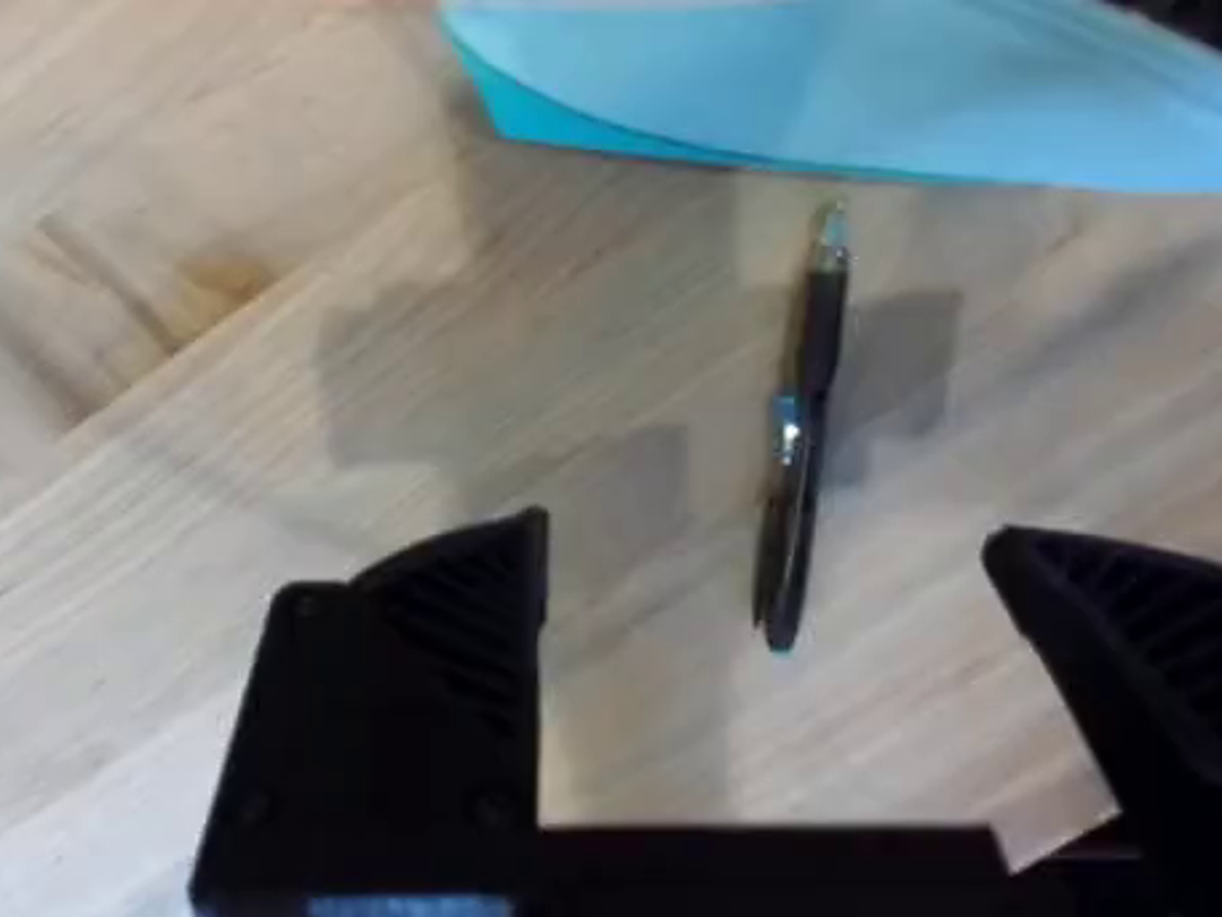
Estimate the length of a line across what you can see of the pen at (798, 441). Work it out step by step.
True span ≈ 13.8 cm
Edges: (768, 644), (834, 208)
Span in the image = √((834 - 768)² + (644 - 208)²) = 441 px
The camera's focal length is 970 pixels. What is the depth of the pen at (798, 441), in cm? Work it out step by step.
Depth = focal length · true span / span in the image = 970 · 13.8 / 441 = 30.4 cm
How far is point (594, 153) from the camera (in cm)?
26.5
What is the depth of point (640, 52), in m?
0.206
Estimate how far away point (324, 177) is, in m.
0.258
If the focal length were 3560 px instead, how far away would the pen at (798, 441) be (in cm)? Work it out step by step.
Depth = focal length · true span / span in the image = 3560 · 13.8 / 441 = 111.4 cm
